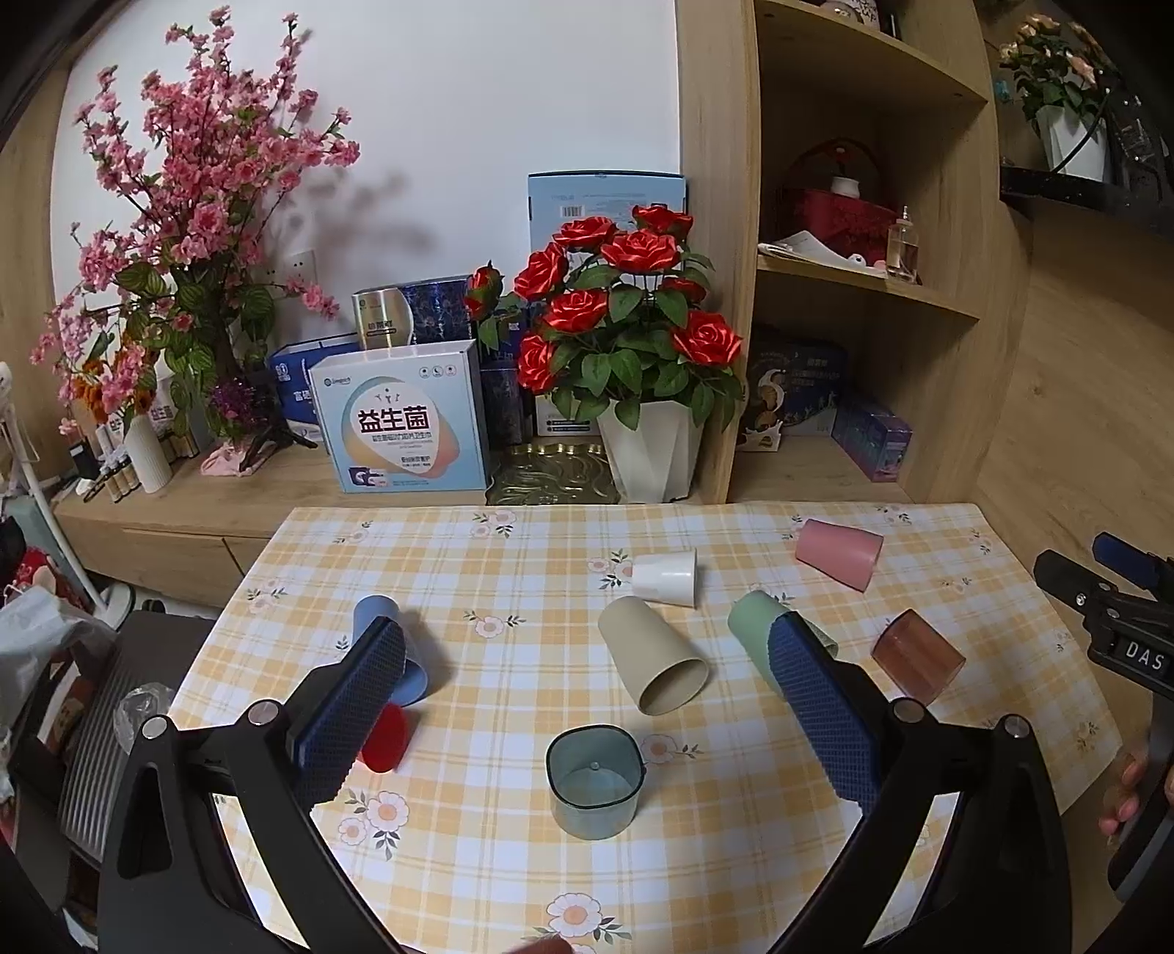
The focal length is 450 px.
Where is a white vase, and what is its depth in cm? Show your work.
Position in the image: (654, 459)
Edges: (607, 452), (697, 451)
Apparent size = sqrt((697 - 607)**2 + (452 - 451)**2) = 90 px
True size ~ 12.9 cm
Distance from the camera = focal length * true size / apparent size = 450 * 12.9 / 90 = 64.5 cm
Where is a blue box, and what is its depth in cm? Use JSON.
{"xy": [560, 197], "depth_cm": 65.6}
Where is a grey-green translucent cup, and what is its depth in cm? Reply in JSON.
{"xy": [593, 763], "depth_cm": 31.7}
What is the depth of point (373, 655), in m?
0.095
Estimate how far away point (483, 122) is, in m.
0.633
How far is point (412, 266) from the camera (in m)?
0.790
